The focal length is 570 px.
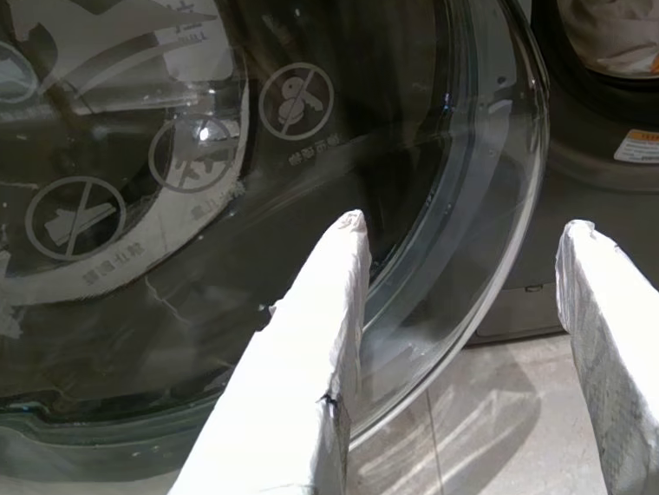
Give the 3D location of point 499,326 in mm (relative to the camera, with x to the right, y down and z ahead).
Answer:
(254, 116, 804)

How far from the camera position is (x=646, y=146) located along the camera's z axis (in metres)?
0.601

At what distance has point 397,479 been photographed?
0.755 m

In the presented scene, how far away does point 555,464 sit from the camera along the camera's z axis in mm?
711

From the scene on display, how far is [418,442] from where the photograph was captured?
0.782 meters

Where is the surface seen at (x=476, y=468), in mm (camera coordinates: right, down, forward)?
(202, 303, 736)

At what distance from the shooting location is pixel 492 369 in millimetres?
827

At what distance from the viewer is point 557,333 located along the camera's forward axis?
0.837m

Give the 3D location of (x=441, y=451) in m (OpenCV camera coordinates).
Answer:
(0.159, 0.286, 0.766)

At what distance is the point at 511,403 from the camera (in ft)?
2.573

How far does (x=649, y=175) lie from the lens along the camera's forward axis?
609 millimetres

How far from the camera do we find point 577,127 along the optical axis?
584mm

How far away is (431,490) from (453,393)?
0.146 meters
